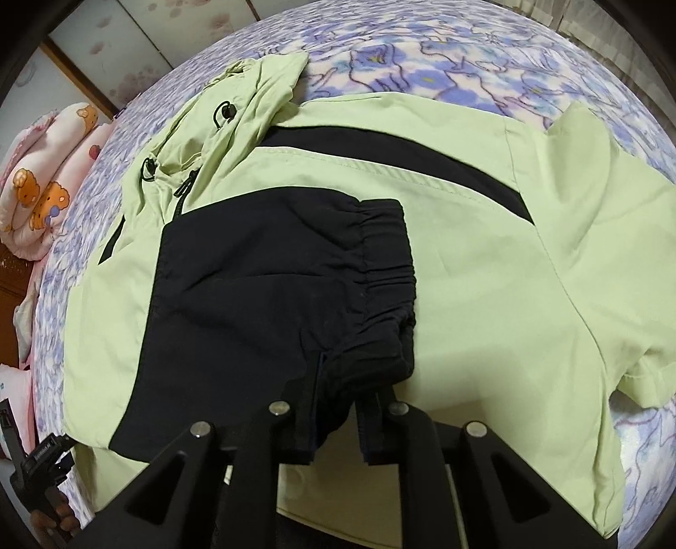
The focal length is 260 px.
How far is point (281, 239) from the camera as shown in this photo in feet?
0.465

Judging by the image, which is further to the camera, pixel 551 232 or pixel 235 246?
pixel 235 246

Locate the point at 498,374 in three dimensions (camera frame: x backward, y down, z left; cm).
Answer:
(-9.5, 3.7, -7.1)

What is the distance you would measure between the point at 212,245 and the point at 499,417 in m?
0.185

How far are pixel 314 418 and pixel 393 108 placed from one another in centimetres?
21.0

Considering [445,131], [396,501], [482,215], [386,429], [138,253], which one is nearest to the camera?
[386,429]

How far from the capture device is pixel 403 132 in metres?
0.151

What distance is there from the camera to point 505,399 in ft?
0.295

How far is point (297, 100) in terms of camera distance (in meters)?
0.200

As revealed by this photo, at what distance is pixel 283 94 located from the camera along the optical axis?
173 millimetres

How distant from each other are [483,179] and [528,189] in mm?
30

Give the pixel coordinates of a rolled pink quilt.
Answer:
[51,182]

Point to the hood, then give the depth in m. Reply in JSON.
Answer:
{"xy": [254, 97], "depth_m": 0.190}

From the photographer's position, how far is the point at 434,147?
0.141 meters

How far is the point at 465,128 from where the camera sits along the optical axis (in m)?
0.145

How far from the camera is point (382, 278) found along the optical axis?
0.123 metres

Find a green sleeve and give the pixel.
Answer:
(592, 203)

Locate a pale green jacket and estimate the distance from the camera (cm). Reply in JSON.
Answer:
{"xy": [486, 262], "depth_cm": 11.2}

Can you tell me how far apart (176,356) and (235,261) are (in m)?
0.073

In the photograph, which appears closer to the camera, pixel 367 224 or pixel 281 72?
pixel 367 224

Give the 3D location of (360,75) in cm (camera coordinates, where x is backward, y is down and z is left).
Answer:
(-19.4, -21.5, -2.2)
